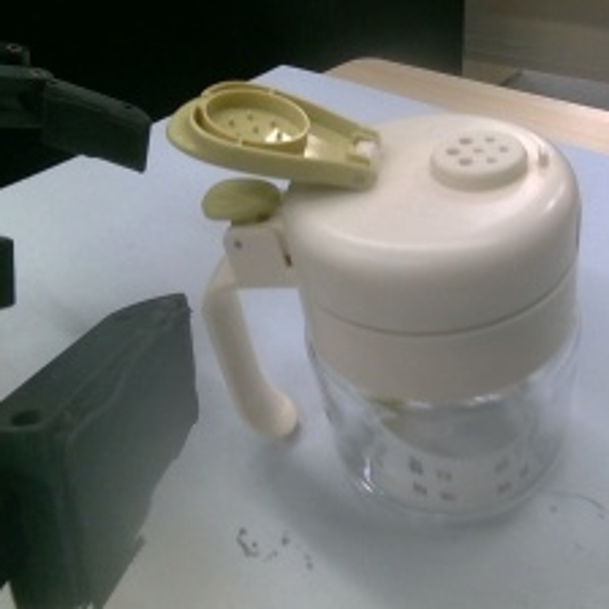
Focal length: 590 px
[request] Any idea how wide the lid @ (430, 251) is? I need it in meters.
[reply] 0.072
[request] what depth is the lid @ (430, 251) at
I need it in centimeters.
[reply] 13.0
